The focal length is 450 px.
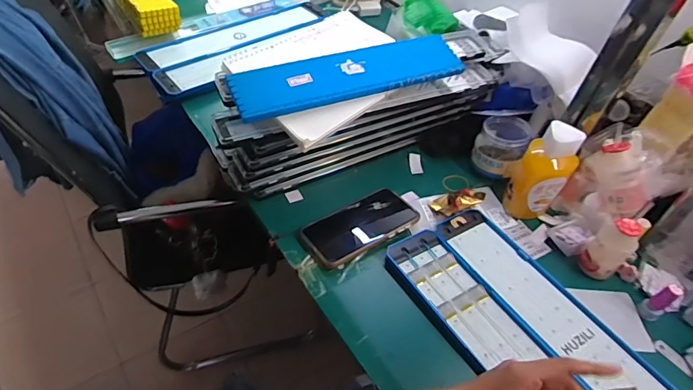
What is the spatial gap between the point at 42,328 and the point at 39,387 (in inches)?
8.28

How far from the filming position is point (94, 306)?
1.364 metres

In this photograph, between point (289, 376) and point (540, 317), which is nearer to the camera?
point (540, 317)

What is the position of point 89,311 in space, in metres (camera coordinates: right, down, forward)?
(-0.830, 0.378, 1.351)

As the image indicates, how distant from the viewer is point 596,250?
0.645 m

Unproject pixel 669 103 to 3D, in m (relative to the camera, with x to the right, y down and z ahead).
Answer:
(0.454, -0.127, 0.691)

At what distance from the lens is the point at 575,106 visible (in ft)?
2.411

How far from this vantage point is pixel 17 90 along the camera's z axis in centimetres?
64.9

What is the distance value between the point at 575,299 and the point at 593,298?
0.089ft

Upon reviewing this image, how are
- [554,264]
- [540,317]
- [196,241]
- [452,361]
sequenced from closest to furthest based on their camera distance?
[452,361]
[540,317]
[554,264]
[196,241]

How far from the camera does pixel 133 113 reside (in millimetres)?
1154

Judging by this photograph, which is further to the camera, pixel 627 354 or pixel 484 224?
pixel 484 224

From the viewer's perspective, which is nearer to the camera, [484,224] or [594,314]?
[594,314]

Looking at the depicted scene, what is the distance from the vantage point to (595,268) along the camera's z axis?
0.646m

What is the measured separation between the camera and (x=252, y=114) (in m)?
0.583

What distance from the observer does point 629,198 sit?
26.35 inches

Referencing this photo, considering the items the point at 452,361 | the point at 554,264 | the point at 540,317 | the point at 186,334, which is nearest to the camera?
the point at 452,361

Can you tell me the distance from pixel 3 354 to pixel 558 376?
1.465 m

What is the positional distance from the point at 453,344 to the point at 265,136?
36.5cm

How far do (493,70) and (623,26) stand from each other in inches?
9.32

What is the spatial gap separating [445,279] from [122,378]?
105.3 cm

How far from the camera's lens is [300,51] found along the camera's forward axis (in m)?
0.700

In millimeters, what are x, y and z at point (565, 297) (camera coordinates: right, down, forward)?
(288, 138, 620)
